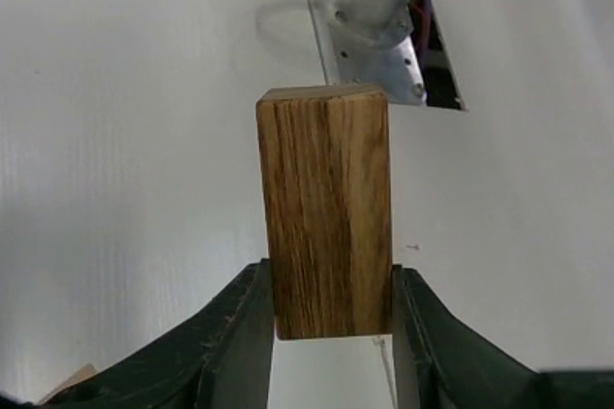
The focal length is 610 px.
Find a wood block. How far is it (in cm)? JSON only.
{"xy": [326, 134], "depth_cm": 13.8}
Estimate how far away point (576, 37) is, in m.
0.653
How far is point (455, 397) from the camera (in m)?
0.070
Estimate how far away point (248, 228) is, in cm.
39.1
